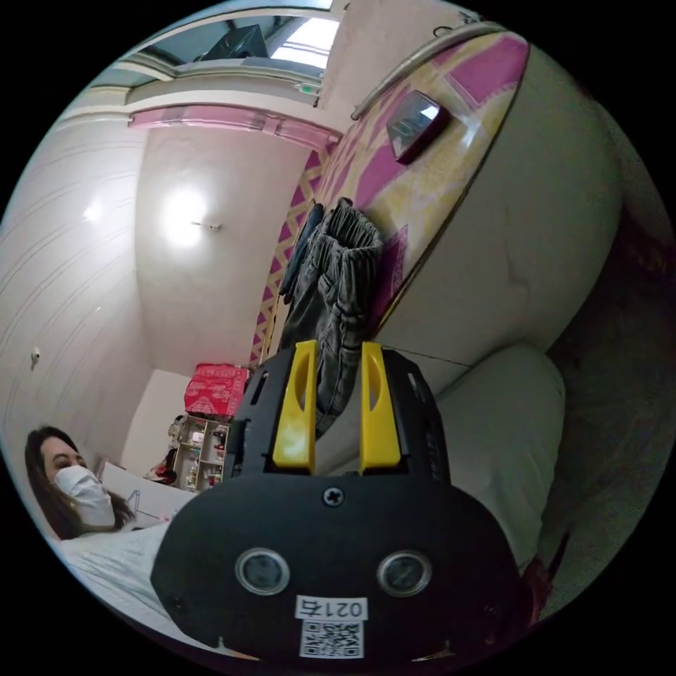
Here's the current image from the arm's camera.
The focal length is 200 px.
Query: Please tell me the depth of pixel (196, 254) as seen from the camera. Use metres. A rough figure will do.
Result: Approximately 2.01 metres.
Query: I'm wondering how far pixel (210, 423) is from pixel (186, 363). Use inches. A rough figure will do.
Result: Approximately 50 inches.
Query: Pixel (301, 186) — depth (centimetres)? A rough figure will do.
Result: Approximately 174 centimetres.
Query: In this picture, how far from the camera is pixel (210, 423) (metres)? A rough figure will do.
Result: Approximately 2.96 metres.
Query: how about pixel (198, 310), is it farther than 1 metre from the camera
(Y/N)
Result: Y.
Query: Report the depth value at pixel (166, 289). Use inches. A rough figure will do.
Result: Approximately 87 inches.
